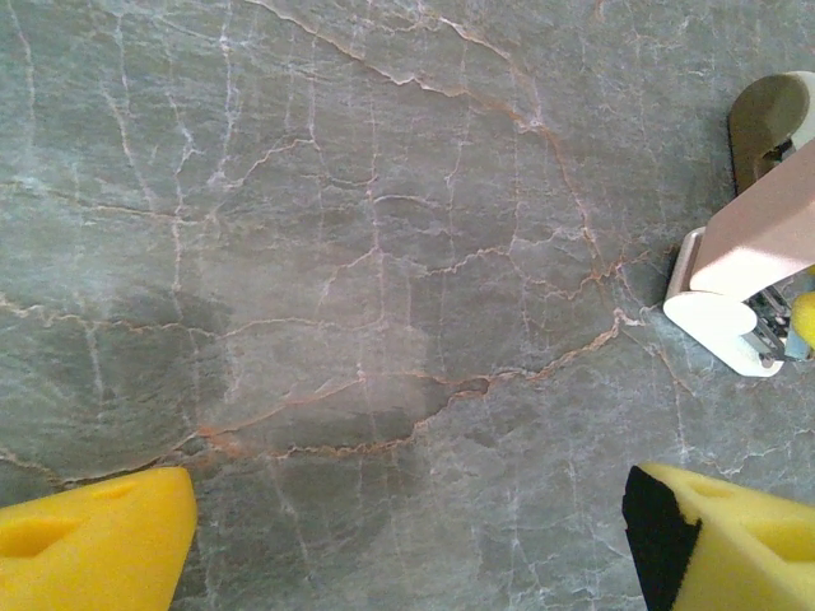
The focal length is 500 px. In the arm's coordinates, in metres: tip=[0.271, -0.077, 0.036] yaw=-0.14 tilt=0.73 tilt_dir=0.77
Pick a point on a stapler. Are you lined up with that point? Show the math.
Stapler: at (726, 299)
Where the gripper would land, going straight down: (353, 465)
Offset right in the image ≈ 0.107 m
Offset up in the image ≈ 0.040 m
Image right, in the arm's axes = (cos(yaw), sin(yaw)) = (cos(-0.14), sin(-0.14)) = (0.990, -0.140)
Image up, in the arm's axes = (-sin(yaw), cos(yaw)) = (0.140, 0.990)
Move = offset right · image right + offset up · image up = 0.107 · (0.990, -0.140) + 0.040 · (0.140, 0.990) = (0.112, 0.025) m
New position = tip + move = (0.271, -0.077) + (0.112, 0.025) = (0.383, -0.052) m
Distance to move = √(0.112² + 0.025²) = 0.115 m
Lined up (within 0.02 m)? 0.115 ≥ 0.02, so no
